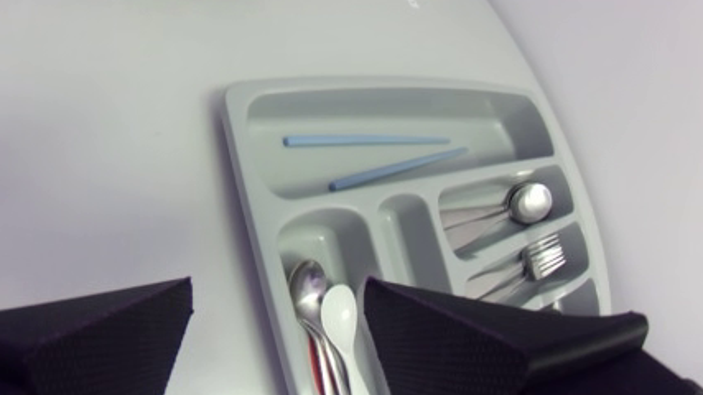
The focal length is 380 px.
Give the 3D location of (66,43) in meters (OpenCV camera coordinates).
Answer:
(-0.198, -0.112, 0.193)

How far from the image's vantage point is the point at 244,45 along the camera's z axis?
0.898 feet

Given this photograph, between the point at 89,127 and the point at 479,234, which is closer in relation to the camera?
the point at 89,127

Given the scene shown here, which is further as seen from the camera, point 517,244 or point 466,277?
point 517,244

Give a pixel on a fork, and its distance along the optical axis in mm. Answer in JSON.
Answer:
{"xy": [542, 255], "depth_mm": 369}

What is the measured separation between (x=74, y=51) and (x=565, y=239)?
49.5cm

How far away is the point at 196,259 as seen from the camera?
203 millimetres

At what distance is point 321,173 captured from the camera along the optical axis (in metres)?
0.268

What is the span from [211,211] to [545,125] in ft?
1.196

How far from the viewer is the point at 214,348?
7.55 inches

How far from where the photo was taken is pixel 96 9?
0.213 metres

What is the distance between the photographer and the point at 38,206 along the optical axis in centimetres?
15.9

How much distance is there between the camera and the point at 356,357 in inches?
9.07

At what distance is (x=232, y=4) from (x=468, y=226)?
0.286m

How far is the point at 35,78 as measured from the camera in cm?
17.5

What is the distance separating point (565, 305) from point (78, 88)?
51.1 centimetres

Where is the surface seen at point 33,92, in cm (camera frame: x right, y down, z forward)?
(-20.3, -7.0, 17.2)
